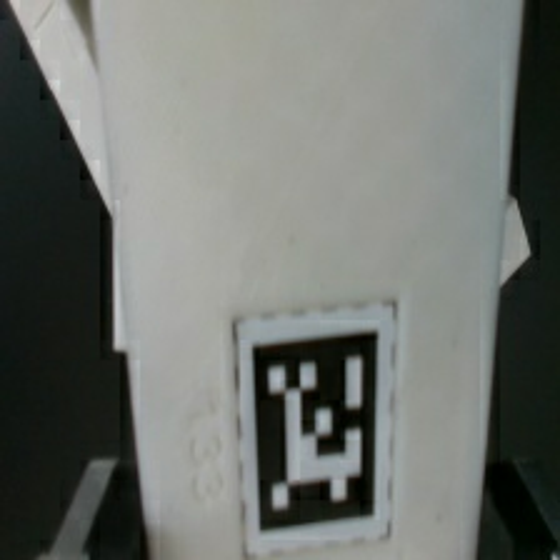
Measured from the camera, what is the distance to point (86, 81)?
180 millimetres

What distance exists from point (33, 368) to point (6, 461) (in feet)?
0.143

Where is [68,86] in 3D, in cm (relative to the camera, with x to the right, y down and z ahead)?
(-9.8, -4.8, 18.0)

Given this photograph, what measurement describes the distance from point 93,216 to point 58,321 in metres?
0.044

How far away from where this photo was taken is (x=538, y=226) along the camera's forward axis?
237mm

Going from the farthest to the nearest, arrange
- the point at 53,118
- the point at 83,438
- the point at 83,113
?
the point at 83,438, the point at 53,118, the point at 83,113

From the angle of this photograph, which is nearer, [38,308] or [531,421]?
[38,308]

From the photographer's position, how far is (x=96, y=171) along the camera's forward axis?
7.39 inches

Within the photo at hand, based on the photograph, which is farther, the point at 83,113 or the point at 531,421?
the point at 531,421

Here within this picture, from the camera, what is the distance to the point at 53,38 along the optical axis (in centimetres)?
17.7

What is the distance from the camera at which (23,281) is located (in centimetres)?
22.7

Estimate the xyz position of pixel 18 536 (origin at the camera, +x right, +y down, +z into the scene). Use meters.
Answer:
(-0.174, 0.096, 0.258)

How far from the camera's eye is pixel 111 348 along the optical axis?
23.7 centimetres

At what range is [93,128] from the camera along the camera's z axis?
0.184m

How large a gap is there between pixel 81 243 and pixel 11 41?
2.63 inches

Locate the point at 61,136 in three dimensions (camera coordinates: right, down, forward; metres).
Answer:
(-0.120, -0.042, 0.213)

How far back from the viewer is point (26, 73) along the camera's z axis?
20.6 centimetres

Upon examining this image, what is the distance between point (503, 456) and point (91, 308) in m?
0.269

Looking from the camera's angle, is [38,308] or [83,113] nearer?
[83,113]

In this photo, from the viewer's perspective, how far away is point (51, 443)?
24.7cm

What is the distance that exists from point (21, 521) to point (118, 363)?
3.72 inches

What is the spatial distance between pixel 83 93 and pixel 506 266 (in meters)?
0.213

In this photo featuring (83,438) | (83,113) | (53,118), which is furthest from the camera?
(83,438)
